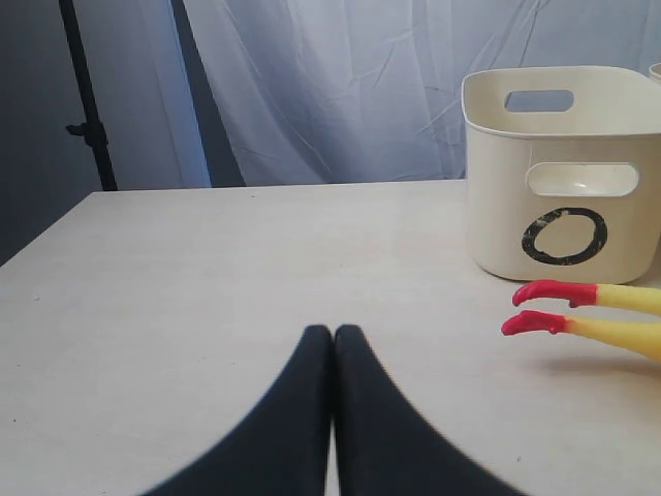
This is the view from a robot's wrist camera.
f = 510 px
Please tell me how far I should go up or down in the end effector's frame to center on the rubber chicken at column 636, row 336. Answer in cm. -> down by 12.2
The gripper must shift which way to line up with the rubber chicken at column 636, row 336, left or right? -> right
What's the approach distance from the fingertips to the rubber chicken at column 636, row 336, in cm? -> 20.1
